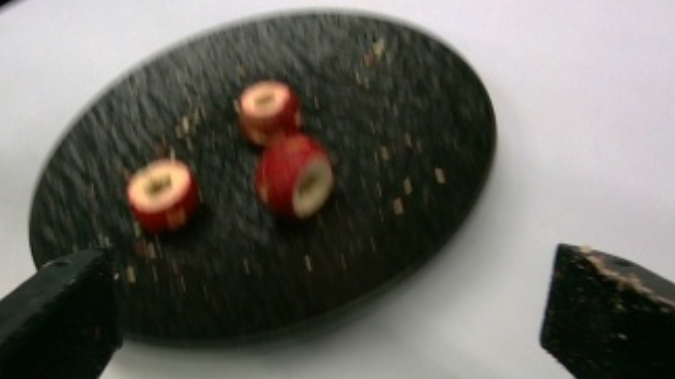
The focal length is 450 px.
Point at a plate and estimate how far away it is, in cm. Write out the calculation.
Pixel: (432, 123)
Opposite edges: (34, 259), (485, 93)
Size in pixels = √((485 - 34)² + (259 - 93)²) = 481 px
True size ≈ 20.0 cm
Distance from the camera = focal length × true size / size in pixels = 450 × 20.0 / 481 = 18.7 cm
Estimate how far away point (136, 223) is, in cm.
20.2
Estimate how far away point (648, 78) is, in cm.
20.4
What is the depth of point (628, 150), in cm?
18.2
